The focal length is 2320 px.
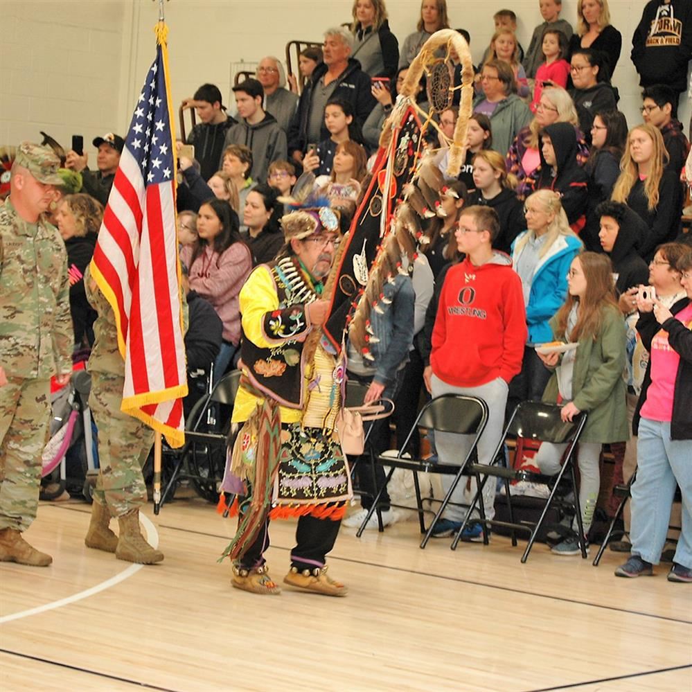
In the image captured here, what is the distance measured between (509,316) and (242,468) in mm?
3478

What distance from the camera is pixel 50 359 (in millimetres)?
10312

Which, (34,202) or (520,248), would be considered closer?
(34,202)

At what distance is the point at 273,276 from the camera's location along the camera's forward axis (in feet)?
31.0

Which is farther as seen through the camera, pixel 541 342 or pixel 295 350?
pixel 541 342

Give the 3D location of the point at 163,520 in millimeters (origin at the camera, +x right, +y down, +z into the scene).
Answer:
(-1017, 974, 12957)

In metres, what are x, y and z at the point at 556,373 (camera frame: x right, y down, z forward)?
(1.19, 0.15, 13.07)

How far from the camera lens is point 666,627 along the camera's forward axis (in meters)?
9.39

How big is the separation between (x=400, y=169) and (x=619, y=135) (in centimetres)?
639

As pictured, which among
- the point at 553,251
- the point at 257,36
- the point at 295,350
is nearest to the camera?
the point at 295,350

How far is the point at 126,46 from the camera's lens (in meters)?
25.4

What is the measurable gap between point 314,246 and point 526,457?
14.3 ft

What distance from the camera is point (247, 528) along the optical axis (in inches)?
372

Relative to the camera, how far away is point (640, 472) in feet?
37.5

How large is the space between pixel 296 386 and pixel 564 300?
4.31m

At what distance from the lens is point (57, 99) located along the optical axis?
24475 mm

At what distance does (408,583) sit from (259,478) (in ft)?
4.47

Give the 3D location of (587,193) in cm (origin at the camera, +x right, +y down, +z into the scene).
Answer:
(152, -96, 1459)

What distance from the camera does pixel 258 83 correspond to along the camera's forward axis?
1927 centimetres

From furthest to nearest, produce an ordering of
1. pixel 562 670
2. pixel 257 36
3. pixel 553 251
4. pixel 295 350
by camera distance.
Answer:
pixel 257 36 → pixel 553 251 → pixel 295 350 → pixel 562 670

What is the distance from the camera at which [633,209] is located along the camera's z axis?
14.1 meters

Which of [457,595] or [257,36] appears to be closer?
[457,595]

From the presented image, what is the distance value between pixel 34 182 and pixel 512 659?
11.0ft
